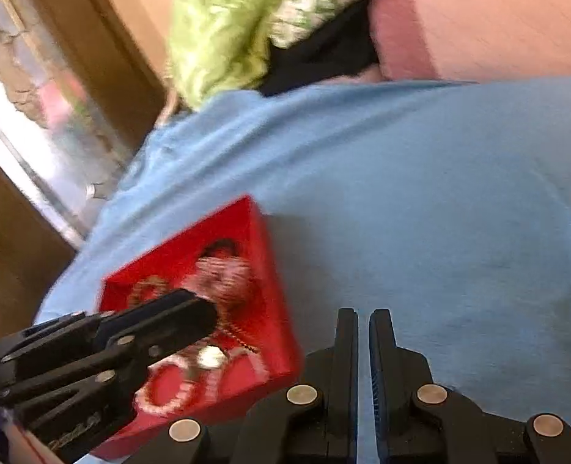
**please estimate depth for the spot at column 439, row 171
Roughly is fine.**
14 in

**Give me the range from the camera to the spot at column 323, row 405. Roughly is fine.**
3 in

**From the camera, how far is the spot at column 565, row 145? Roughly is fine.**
11 in

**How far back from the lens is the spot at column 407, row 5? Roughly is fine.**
18 in

